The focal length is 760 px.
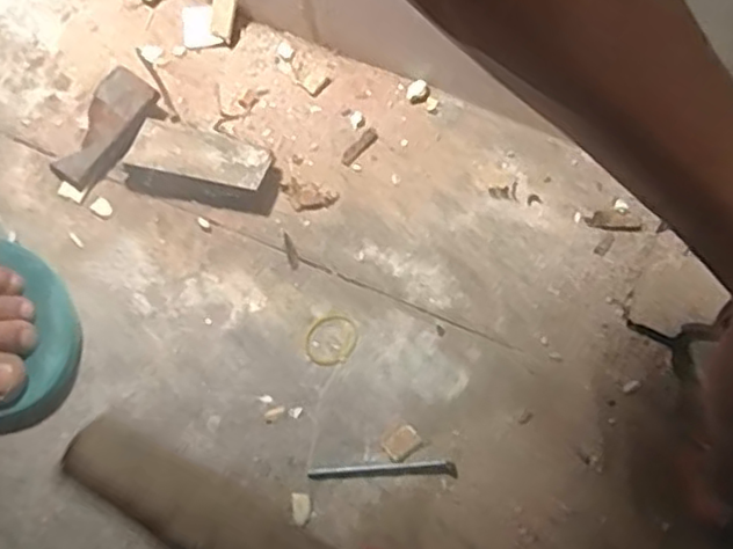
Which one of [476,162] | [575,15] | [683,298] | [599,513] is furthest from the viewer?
[476,162]

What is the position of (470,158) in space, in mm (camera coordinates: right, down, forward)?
(65, -73, 479)

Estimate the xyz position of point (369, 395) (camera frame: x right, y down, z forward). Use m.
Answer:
(0.002, 0.066, 0.415)

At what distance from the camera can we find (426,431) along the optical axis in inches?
15.90

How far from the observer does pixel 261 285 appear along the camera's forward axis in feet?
1.467

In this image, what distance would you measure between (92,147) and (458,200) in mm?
233

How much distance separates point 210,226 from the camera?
0.467 m

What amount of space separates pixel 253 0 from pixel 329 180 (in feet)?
0.475

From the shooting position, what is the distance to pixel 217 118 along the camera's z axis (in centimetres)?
50.0

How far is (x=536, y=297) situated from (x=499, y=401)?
0.219ft

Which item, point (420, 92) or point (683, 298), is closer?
point (683, 298)

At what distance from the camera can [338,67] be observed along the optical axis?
1.681ft

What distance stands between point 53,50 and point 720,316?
0.467m

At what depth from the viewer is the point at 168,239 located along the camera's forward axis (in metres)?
0.464

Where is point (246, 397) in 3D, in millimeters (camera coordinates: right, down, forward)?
(-66, 68, 418)

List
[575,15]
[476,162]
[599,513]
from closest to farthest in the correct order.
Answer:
[575,15] < [599,513] < [476,162]

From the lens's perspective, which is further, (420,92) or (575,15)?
(420,92)

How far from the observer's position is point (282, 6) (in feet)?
1.663

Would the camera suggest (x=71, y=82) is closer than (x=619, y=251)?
No

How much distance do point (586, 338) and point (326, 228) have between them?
165 mm

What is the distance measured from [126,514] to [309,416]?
0.130 m

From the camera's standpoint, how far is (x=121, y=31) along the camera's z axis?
53.6cm

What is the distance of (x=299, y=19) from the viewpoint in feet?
1.667
